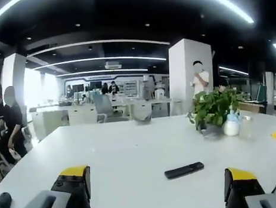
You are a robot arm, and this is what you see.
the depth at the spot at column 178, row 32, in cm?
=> about 299.5 centimeters
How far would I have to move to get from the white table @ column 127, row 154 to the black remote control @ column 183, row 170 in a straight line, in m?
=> about 0.273 meters
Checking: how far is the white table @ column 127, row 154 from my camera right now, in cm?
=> about 56.0 centimeters
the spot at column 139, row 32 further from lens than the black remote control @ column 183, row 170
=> yes
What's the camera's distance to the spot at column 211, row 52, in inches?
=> about 113.9 inches
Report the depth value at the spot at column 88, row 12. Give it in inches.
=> about 81.5 inches
